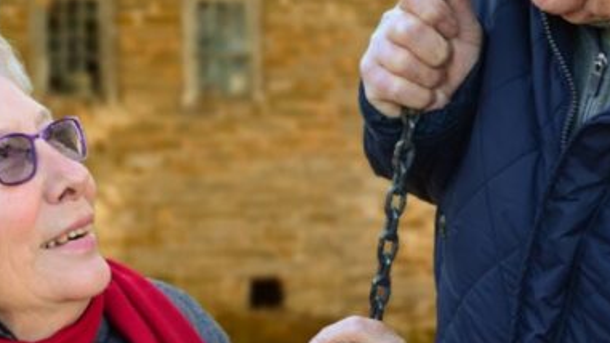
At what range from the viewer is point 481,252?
2187 millimetres

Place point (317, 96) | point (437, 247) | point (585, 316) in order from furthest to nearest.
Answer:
point (317, 96), point (437, 247), point (585, 316)

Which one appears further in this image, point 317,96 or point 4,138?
point 317,96

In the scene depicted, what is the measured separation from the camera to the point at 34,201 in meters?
2.37

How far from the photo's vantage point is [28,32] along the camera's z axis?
14.4 metres

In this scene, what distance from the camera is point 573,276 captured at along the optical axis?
2044 mm

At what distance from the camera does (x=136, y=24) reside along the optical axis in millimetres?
14661

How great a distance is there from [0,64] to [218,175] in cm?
1254

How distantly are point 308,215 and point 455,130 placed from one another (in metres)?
13.1

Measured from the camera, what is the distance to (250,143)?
15078mm

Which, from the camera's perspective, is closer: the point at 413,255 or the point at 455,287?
the point at 455,287

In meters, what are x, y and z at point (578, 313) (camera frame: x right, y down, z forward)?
(0.43, 0.22, 2.06)

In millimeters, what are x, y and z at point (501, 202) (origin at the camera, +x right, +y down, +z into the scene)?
(322, 51, 2148)

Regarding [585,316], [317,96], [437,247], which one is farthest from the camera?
[317,96]

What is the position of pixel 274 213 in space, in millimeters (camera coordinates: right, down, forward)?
(-349, 488, 15237)

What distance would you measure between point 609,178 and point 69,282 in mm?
975

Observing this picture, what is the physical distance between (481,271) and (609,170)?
312 millimetres

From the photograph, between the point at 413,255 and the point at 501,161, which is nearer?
the point at 501,161

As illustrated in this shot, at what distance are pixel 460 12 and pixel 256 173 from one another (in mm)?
12871

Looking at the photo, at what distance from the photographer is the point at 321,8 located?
15054 millimetres

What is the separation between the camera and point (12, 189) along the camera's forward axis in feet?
7.71

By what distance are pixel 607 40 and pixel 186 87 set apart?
12.9 metres

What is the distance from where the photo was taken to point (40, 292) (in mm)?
2367
